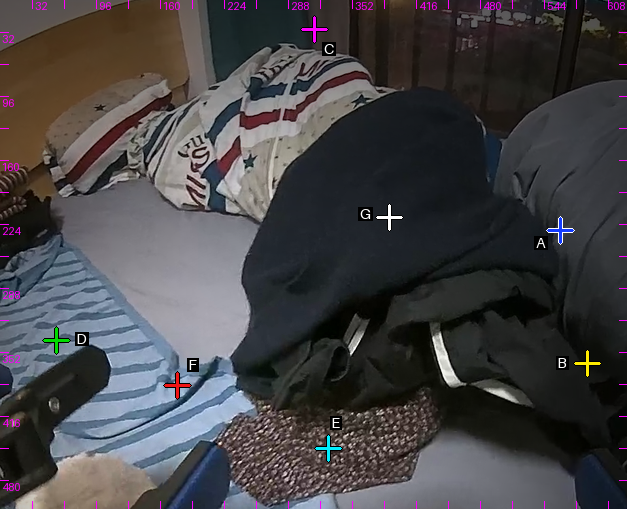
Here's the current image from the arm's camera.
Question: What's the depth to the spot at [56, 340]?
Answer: about 57.3 centimetres

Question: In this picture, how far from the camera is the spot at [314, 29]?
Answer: about 108.7 centimetres

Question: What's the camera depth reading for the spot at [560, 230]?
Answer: about 28.8 centimetres

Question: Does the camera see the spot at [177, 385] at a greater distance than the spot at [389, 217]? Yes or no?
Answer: yes

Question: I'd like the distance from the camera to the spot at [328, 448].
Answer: about 34.2 centimetres

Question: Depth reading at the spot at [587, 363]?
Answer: about 29.9 centimetres

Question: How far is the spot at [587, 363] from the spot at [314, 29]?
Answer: about 111.4 centimetres

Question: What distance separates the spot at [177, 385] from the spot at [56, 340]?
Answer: about 27.7 centimetres

